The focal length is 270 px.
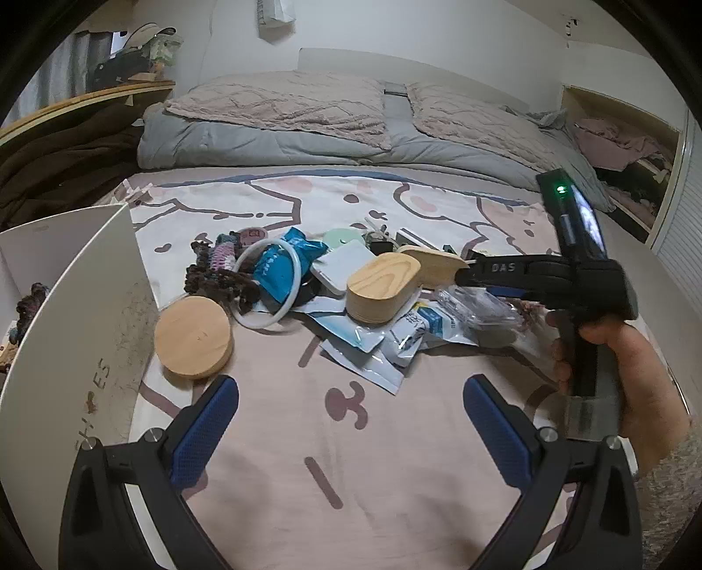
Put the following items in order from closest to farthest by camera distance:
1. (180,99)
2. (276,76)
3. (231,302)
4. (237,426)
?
(237,426), (231,302), (180,99), (276,76)

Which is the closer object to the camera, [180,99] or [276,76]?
[180,99]

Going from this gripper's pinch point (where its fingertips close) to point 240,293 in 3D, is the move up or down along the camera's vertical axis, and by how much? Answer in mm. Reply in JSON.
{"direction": "up", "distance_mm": 42}

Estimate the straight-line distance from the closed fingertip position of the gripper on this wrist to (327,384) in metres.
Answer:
0.063

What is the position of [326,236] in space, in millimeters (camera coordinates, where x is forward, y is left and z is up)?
(307, 26, 75)

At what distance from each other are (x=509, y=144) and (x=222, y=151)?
36.27 inches

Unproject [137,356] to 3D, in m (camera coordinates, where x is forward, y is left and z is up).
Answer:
(0.159, 0.163, -0.043)

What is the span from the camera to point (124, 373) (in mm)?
137

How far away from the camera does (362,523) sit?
11.4 cm

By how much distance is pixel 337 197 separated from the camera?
41.4 cm

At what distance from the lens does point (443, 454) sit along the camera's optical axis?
14.9 centimetres

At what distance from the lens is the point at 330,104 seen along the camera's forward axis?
641 millimetres

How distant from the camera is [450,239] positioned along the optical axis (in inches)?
14.38

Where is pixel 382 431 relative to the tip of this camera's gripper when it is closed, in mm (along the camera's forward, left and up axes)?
(31, -23, -51)

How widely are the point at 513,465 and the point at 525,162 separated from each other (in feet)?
3.399

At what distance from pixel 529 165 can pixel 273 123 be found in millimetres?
867

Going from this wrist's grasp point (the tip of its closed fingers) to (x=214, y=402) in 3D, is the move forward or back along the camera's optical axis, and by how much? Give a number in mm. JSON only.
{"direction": "back", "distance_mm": 45}

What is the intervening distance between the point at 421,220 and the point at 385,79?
89.8 centimetres

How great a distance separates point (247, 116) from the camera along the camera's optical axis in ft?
1.906

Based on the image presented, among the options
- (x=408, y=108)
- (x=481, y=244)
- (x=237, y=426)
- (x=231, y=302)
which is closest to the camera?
(x=237, y=426)

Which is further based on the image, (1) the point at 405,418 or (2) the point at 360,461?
(1) the point at 405,418

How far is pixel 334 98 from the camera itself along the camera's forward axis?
2.148 ft

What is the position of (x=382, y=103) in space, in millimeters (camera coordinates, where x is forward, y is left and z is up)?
(726, -115, 665)

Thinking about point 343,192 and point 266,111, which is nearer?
point 343,192

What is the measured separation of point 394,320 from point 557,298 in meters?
0.129

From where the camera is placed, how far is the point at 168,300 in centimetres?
23.2

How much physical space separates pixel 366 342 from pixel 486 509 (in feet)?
0.498
